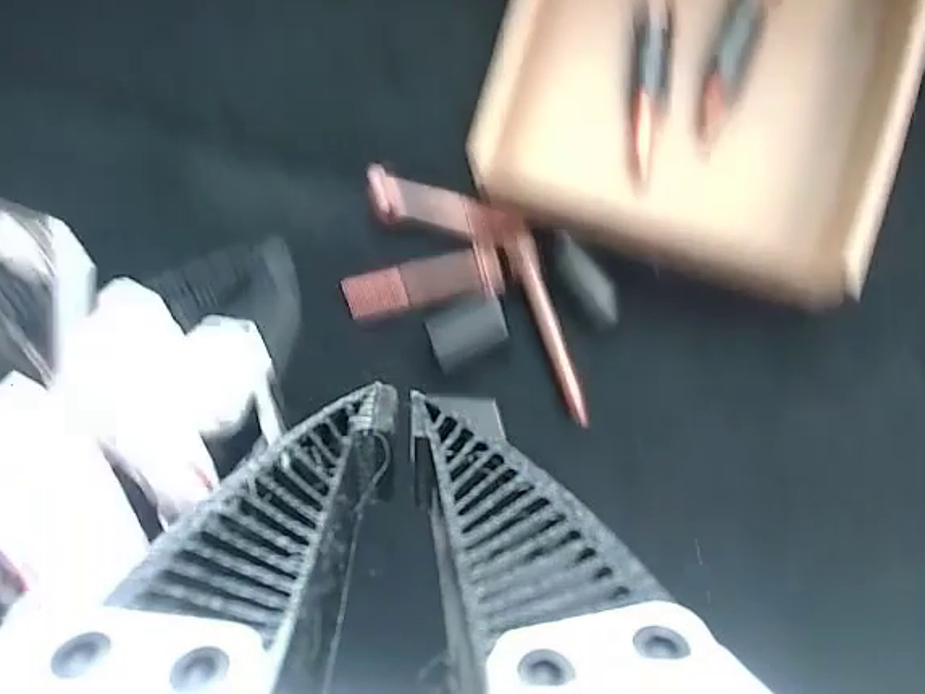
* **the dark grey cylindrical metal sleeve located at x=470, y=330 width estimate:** 0.035m
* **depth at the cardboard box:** 0.309m
